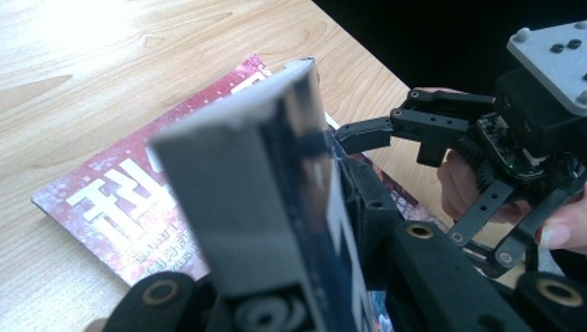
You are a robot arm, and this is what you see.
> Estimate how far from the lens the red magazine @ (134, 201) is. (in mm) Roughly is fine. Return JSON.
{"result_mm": 170}
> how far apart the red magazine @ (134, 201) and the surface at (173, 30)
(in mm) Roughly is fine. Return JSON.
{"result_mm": 182}
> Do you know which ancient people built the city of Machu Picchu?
Machu Picchu was built by the Inca.
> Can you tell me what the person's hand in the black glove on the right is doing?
The hand on the right isn't gloved; it is bare and is holding the black mechanism.
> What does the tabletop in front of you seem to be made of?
Wood or wood-look laminate
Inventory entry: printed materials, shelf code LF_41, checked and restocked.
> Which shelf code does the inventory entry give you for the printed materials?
The shelf code is LF_41.
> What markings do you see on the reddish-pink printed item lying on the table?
Large white lettering
